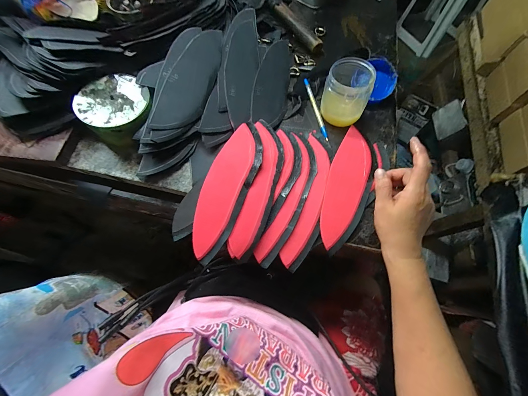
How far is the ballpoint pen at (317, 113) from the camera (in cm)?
44.0
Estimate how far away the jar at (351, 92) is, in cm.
40.5
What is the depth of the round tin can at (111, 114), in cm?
36.7
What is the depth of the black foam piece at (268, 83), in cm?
45.1
